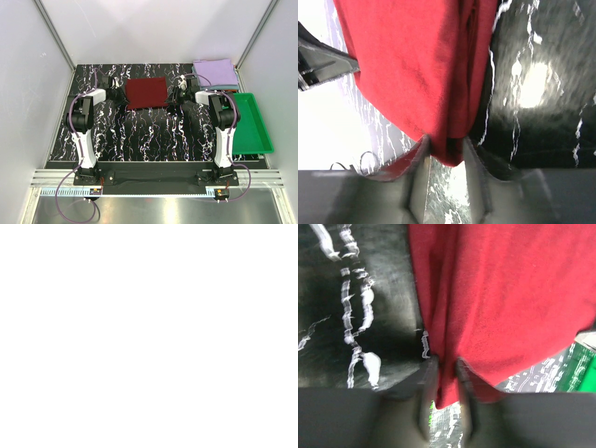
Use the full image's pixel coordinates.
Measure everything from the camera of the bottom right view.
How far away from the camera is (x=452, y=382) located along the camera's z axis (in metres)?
0.149

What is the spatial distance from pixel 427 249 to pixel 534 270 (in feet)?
0.334

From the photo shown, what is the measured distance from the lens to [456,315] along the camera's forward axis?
132 millimetres

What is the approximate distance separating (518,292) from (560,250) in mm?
63

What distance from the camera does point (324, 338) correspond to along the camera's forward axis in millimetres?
99

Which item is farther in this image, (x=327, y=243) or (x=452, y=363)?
(x=452, y=363)

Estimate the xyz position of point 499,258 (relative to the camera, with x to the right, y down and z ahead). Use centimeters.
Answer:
(3.8, -6.0, 13.5)

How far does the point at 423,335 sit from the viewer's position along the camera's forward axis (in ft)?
0.450

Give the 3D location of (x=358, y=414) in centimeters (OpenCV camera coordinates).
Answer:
(-1.6, 1.3, 3.2)

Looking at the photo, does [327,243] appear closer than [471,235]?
Yes

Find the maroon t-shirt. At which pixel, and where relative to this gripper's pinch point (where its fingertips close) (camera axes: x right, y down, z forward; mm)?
(507, 293), offset (53, -56, 5)

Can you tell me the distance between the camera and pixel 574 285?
0.211 meters

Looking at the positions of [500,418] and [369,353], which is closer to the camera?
[500,418]

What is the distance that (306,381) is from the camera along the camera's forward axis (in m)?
0.102

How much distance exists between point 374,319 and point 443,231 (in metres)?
0.070

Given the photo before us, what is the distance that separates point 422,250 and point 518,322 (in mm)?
115

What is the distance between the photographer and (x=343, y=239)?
3.45 inches

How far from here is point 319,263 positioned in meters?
0.086
